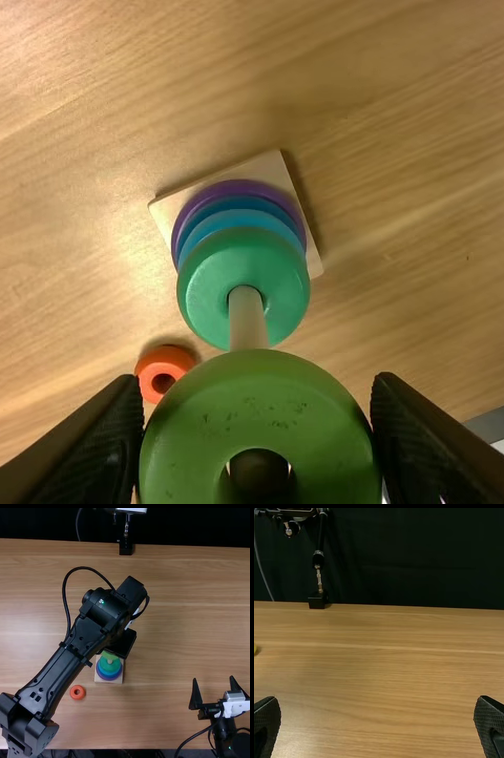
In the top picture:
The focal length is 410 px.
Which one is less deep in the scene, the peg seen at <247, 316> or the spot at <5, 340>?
The peg seen at <247, 316>
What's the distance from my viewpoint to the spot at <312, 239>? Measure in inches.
10.0 inches
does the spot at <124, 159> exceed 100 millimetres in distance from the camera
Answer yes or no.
Yes
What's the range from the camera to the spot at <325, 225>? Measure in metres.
0.270 metres
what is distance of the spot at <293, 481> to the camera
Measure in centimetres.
8.7 centimetres
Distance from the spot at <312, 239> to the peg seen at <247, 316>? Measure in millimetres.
119 millimetres
